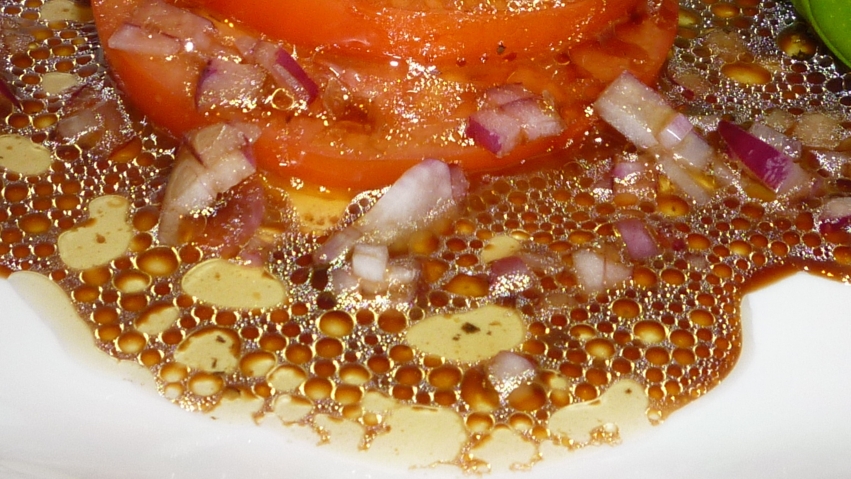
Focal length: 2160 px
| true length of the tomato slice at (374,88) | 6 cm. |
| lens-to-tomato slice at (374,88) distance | 25 cm. |
